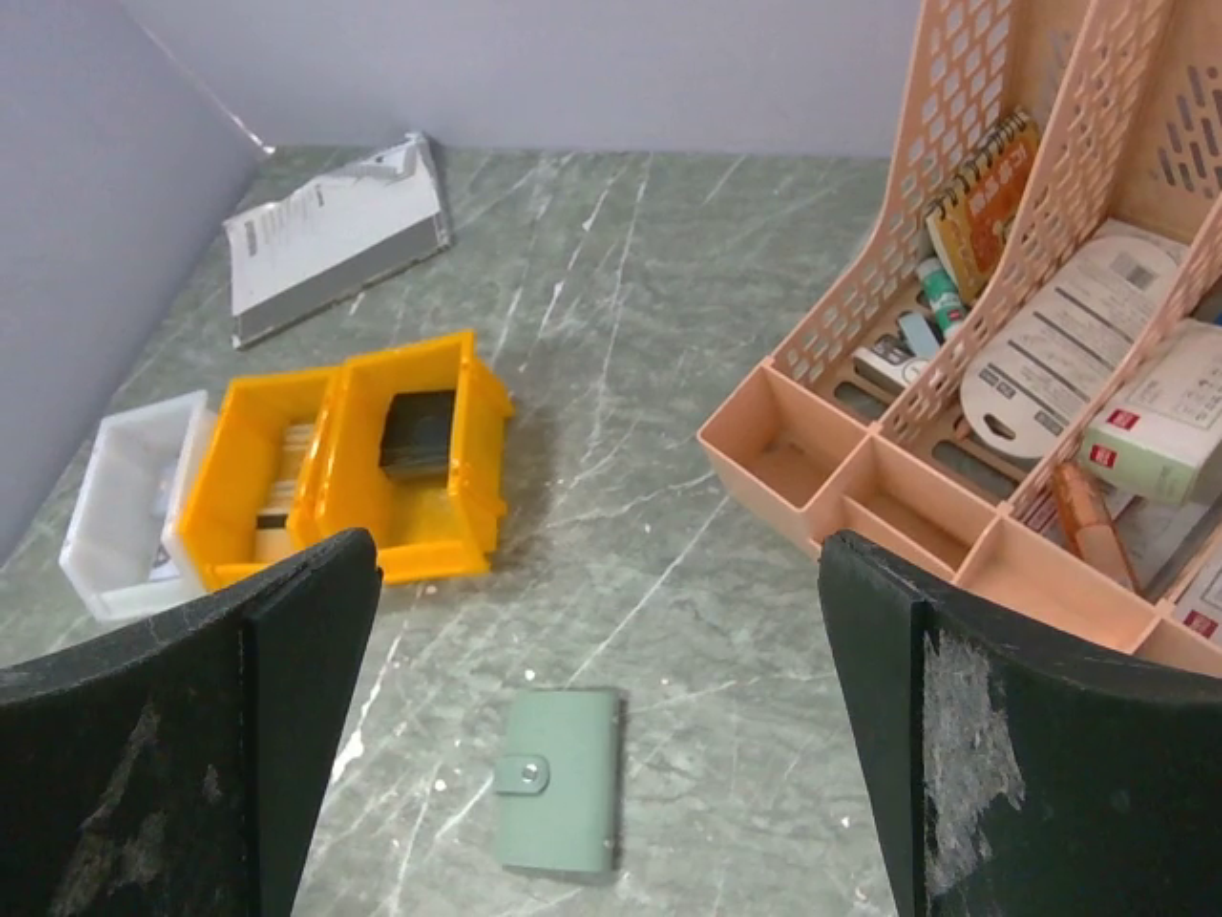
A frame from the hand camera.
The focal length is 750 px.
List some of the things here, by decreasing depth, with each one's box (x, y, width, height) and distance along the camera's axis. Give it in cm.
- white plastic bin: [59, 390, 157, 233], 66.2 cm
- yellow plastic bin: [178, 367, 160, 223], 61.5 cm
- yellow plastic bin: [315, 331, 199, 254], 60.1 cm
- green white bottle: [916, 258, 50, 82], 51.4 cm
- orange spiral notebook: [924, 109, 115, 195], 50.1 cm
- green wallet: [493, 690, 128, 183], 47.5 cm
- white cardboard package: [960, 233, 216, 229], 47.4 cm
- pink plastic organizer: [699, 0, 523, 676], 41.3 cm
- brown tube: [1052, 464, 86, 128], 40.5 cm
- white box: [1079, 319, 143, 185], 38.9 cm

